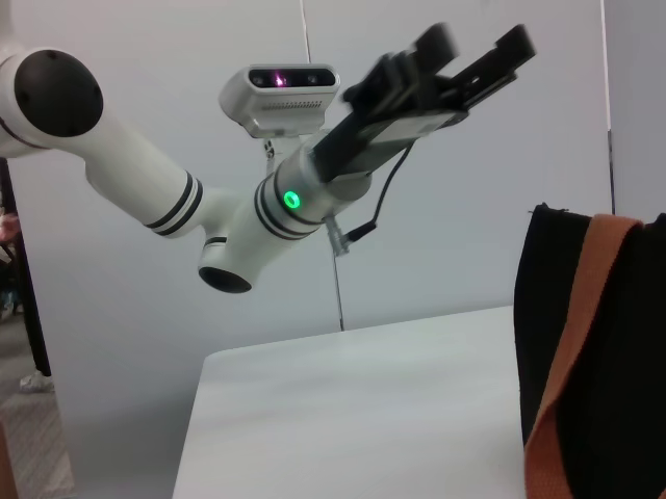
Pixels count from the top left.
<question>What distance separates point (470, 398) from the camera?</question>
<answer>24.0 inches</answer>
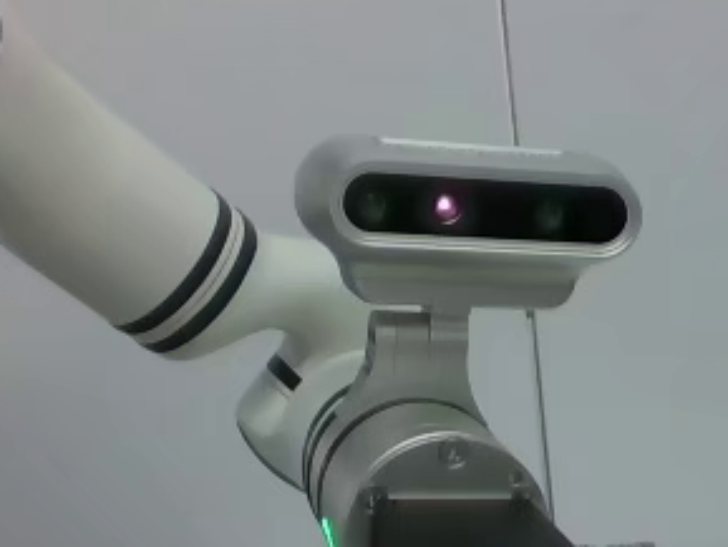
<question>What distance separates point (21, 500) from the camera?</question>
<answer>33.4 inches</answer>
